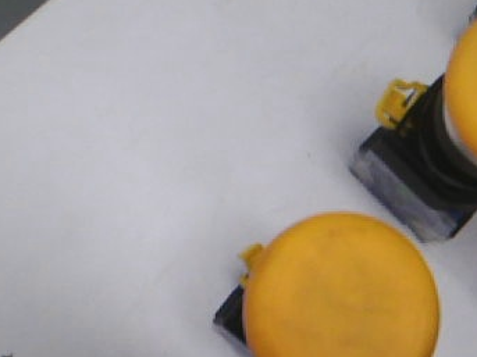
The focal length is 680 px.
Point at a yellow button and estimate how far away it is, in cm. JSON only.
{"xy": [341, 300], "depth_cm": 13.0}
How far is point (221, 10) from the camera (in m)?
0.217
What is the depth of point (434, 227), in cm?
19.8
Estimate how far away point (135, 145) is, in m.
0.207
